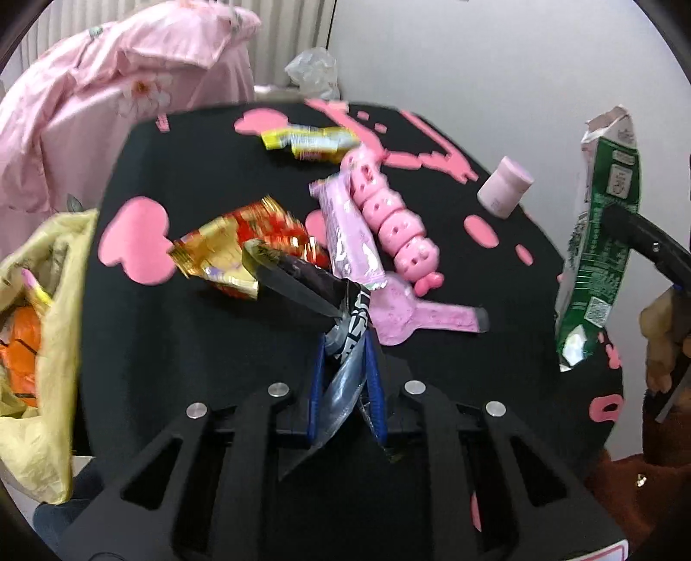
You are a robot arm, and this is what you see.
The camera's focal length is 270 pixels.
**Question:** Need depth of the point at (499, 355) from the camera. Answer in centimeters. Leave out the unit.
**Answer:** 16.7

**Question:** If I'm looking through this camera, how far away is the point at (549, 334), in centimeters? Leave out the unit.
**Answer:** 19.5

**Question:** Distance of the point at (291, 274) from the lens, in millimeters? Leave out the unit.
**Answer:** 108

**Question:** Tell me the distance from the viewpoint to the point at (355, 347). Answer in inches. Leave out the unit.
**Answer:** 4.3

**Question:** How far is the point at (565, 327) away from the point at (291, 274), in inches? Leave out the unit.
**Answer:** 7.0

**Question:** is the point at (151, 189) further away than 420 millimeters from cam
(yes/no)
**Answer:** No

